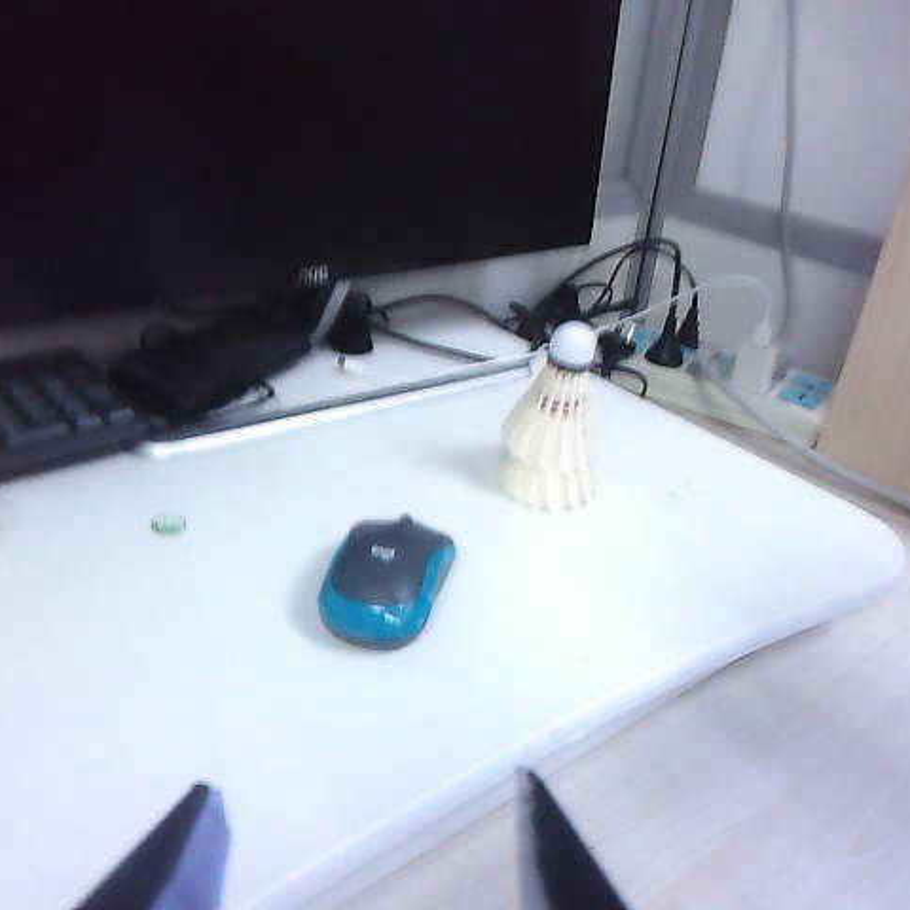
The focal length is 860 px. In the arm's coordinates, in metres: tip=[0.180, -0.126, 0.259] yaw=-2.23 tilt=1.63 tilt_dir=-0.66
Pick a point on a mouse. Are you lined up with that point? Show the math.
Mouse: pixel (389, 567)
Spot straight below the gripper: below the image
Gap right in the image ≈ -0.014 m
Gap up in the image ≈ 0.274 m
Image right, in the arm's axes = (cos(yaw), sin(yaw)) = (cos(-2.23), sin(-2.23)) = (-0.612, -0.790)
Image up, in the arm's axes = (-sin(yaw), cos(yaw)) = (0.790, -0.612)
Move = gap right × image right + gap up × image up = -0.014 × (-0.612, -0.790) + 0.274 × (0.790, -0.612) = (0.225, -0.157) m
Target = tip + move = (0.180, -0.126) + (0.225, -0.157) = (0.405, -0.283) m
Distance to move = √(0.225² + (-0.157)²) = 0.274 m
Lined up (within 0.02 m)? 0.274 ≥ 0.02, so no
